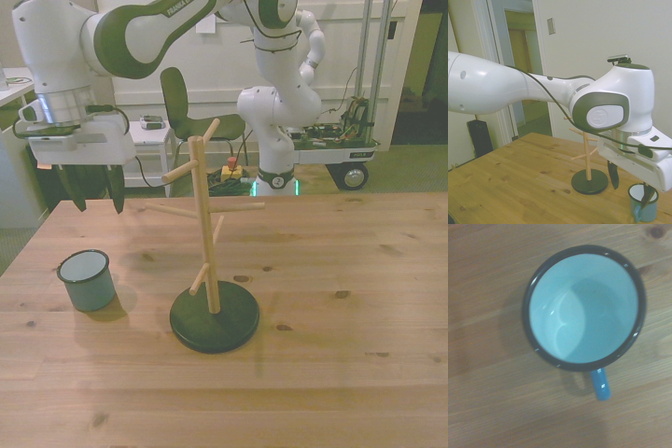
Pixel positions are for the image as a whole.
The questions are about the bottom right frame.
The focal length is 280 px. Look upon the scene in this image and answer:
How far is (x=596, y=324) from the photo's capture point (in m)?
0.283

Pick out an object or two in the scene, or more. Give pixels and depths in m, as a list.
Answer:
- blue loop handle (600, 384): 0.262 m

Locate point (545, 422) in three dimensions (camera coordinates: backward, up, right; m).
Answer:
(-0.285, -0.087, -0.014)

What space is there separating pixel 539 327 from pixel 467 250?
0.129 m

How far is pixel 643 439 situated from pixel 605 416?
0.136 feet

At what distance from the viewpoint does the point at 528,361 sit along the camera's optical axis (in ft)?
0.953

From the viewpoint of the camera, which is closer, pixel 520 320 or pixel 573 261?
pixel 573 261

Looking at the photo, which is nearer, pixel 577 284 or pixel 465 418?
pixel 577 284

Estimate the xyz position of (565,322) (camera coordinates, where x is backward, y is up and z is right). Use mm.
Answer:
(-286, 14, 5)

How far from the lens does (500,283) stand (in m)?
0.300

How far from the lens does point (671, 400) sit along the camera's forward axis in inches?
10.75

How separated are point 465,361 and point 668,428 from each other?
21.3cm

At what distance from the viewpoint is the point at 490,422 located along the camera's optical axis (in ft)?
0.951

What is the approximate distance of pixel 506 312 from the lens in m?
0.297

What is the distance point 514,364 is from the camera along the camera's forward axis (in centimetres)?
29.2

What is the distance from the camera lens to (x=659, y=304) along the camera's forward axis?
11.05 inches

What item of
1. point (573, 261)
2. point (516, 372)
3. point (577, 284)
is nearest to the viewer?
point (573, 261)
